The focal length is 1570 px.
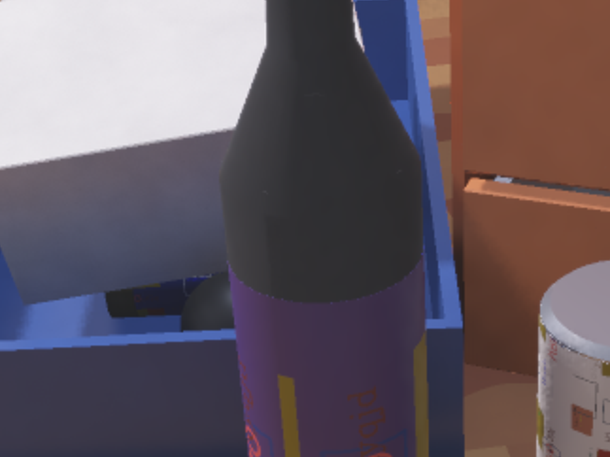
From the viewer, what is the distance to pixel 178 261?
770 millimetres

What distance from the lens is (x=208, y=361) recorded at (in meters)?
0.698

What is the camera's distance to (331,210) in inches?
21.90

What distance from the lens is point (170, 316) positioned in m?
0.840

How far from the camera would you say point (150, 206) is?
73.9cm

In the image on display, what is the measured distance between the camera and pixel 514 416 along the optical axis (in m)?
0.751
